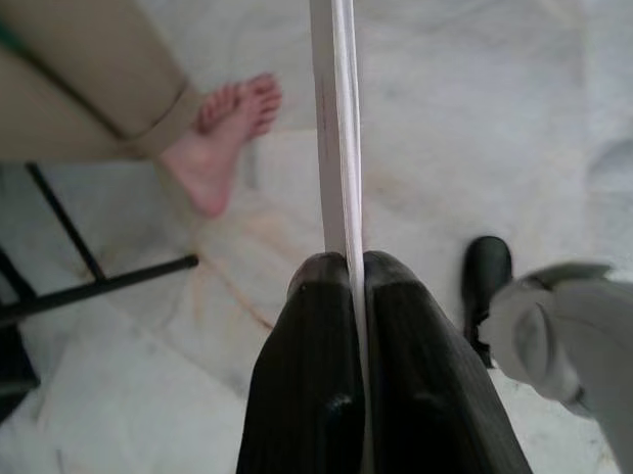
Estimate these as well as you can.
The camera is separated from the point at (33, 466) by 0.881 m.
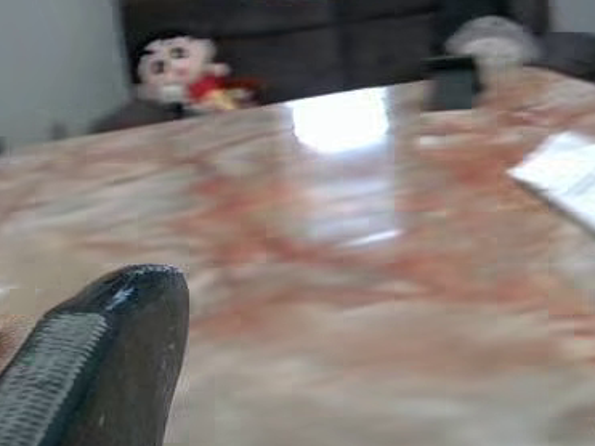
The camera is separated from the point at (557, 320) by 0.336 m.
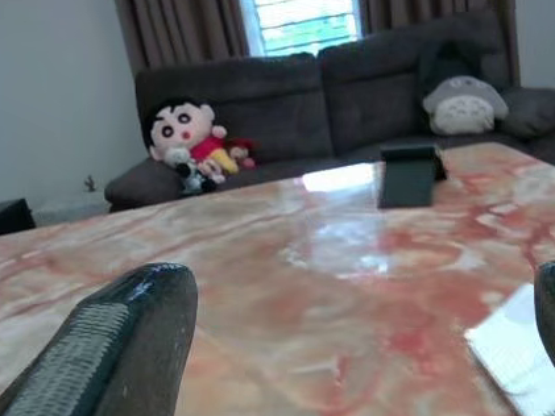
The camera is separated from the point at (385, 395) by 0.306 m.
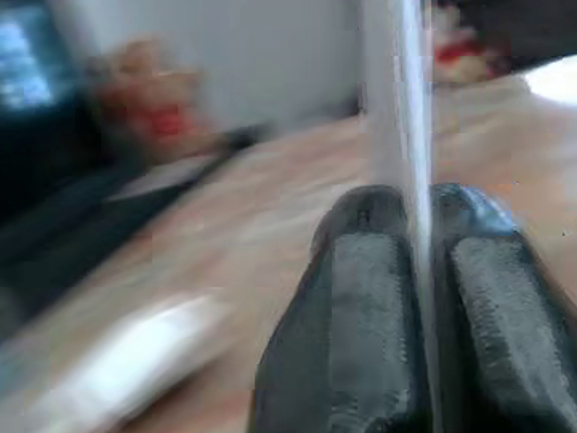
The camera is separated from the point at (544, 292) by 0.065 m.
